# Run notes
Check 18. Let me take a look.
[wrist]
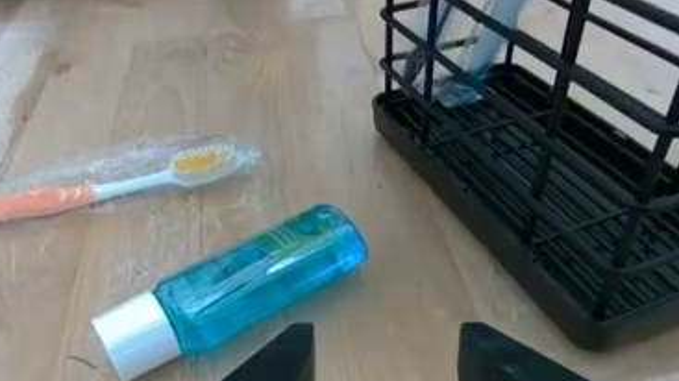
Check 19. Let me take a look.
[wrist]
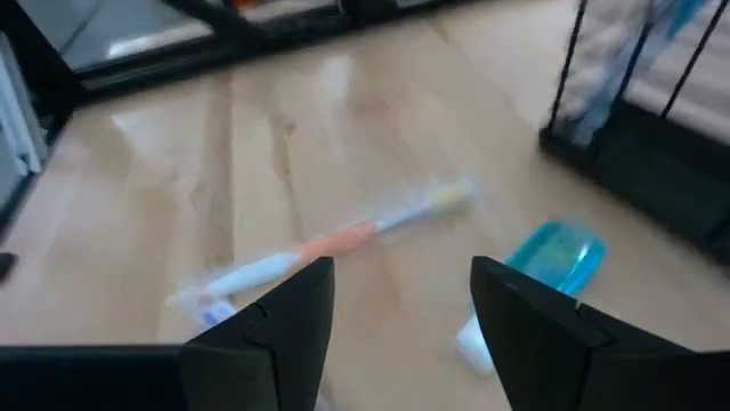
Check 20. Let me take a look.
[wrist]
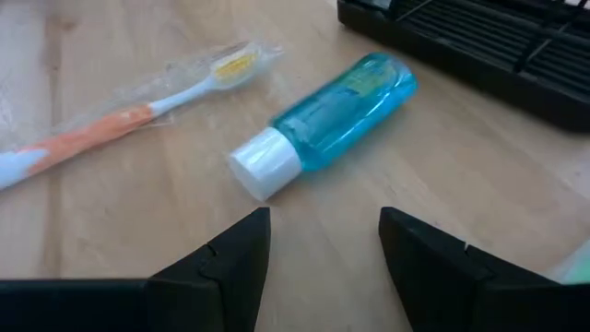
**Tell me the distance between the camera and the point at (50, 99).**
Approximately 0.171 m.

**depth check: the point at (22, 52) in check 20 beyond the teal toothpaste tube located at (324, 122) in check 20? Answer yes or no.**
Yes.

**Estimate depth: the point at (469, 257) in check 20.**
I'd estimate 0.066 m.

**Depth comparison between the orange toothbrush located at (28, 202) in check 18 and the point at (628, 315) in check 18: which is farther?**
It would be the orange toothbrush located at (28, 202) in check 18.

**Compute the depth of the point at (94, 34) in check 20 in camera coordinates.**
About 0.215 m from the camera.

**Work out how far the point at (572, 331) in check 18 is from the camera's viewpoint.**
0.184 m, roughly.

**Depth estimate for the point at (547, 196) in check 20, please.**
The point at (547, 196) in check 20 sits about 0.114 m away.

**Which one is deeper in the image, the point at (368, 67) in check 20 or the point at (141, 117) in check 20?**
The point at (141, 117) in check 20 is further.

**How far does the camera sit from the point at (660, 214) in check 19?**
Depth: 0.202 m.

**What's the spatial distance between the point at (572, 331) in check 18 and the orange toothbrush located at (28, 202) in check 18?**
They're about 0.217 m apart.

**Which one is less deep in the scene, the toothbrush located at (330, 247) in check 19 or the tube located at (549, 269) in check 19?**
The tube is nearer the lens.

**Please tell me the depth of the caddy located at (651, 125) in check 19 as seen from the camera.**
It's about 0.250 m away.

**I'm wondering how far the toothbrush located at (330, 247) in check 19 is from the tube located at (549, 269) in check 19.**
Close to 0.125 m.

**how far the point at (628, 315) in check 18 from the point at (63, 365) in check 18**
Around 0.177 m.

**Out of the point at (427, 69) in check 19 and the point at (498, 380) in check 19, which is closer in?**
The point at (498, 380) in check 19 is nearer the lens.

